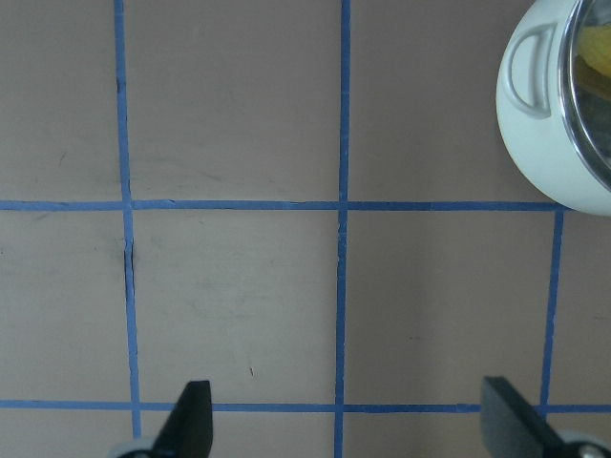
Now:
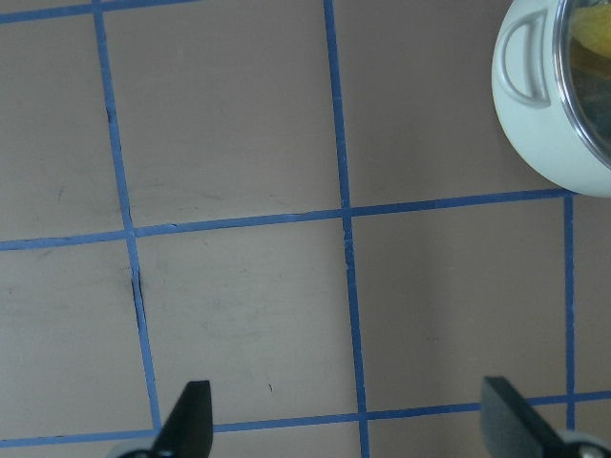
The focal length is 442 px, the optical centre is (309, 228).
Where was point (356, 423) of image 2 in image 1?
[332, 414]
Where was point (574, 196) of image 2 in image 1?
[565, 211]
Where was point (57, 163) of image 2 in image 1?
[62, 128]
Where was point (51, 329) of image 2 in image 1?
[38, 293]
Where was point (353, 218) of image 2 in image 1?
[349, 212]
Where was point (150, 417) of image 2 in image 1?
[129, 390]
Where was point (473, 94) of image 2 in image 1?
[477, 102]
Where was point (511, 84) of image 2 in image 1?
[515, 92]
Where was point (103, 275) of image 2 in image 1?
[96, 244]
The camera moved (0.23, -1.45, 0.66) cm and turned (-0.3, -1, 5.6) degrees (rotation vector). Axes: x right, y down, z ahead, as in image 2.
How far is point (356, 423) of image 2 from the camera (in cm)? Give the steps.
In image 1: (332, 414)
Lens distortion: small
Corrected for the turn = (332, 414) rotated by (0.3, 1, -5.6) degrees = (358, 408)
Parallax in y = 408 - 423 = -15 px
Pixels from centre = 408 - 228 = 180 px
Depth = (focal length * move down - pixels from centre * move ahead) / parallax = (442 * (-1.45) - 180 * 0.66) / (-15) = (-640.9 - 118.8) / (-15) = -759.7 / (-15) = 50.6 cm
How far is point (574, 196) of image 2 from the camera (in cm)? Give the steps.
In image 1: (565, 211)
Lens distortion: small
Corrected for the turn = (565, 211) rotated by (0.3, 1, -5.6) degrees = (572, 183)
Parallax in y = 183 - 196 = -13 px
Pixels from centre = 183 - 228 = -45 px
Depth = (focal length * move down - pixels from centre * move ahead) / parallax = (442 * (-1.45) - (-45) * 0.66) / (-13) = (-640.9 - (-29.7)) / (-13) = -611.2 / (-13) = 47.0 cm
